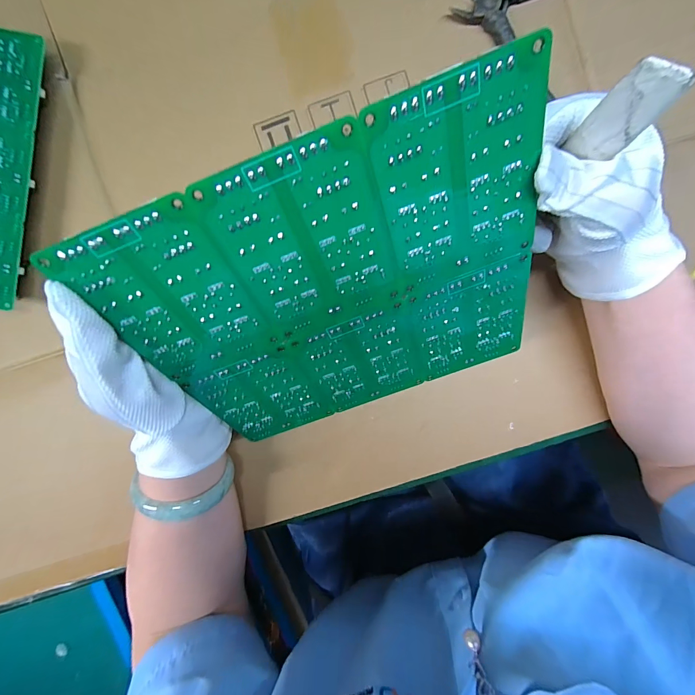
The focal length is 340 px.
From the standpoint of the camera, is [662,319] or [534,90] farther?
[662,319]

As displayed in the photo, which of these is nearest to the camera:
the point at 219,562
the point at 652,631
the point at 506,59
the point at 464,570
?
the point at 506,59

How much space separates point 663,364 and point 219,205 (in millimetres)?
285

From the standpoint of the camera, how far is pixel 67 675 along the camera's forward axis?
465 mm

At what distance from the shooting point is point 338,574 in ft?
1.37

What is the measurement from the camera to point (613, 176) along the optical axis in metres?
0.15

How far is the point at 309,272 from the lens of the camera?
163mm

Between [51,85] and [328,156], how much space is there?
1.028ft

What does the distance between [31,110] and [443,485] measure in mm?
527

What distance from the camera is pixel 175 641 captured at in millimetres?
250

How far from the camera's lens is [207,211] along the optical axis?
13.6 cm

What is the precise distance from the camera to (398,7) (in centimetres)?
27.0

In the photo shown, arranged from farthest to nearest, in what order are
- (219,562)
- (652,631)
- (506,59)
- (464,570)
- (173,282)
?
(464,570), (219,562), (652,631), (173,282), (506,59)

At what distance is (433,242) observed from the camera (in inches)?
6.43

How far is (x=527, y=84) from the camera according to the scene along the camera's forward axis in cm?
12.4

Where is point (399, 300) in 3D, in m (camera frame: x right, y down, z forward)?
(0.029, -0.026, 0.185)

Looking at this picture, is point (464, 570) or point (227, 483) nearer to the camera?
point (227, 483)

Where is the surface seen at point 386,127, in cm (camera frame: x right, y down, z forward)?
(1.4, -8.2, 12.6)

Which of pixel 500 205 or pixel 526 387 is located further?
pixel 526 387

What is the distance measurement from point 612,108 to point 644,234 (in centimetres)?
8.3

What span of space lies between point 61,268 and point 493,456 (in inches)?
12.57

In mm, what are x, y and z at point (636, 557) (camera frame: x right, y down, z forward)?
(189, 137, 221)

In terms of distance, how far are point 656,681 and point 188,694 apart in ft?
0.89
